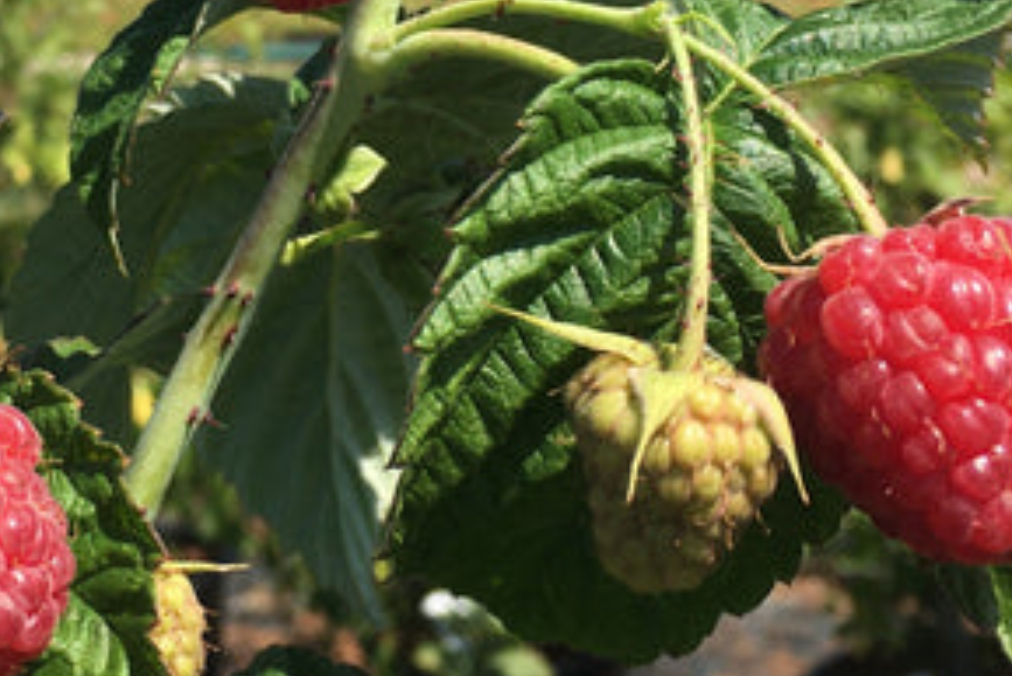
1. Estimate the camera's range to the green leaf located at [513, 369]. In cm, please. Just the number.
20.8
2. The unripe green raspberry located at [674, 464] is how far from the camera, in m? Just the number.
0.191
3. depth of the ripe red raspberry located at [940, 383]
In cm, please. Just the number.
19.5
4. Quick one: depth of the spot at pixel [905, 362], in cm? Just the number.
19.7
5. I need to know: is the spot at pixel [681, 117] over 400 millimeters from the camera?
no
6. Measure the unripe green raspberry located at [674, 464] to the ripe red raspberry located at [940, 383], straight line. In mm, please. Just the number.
20
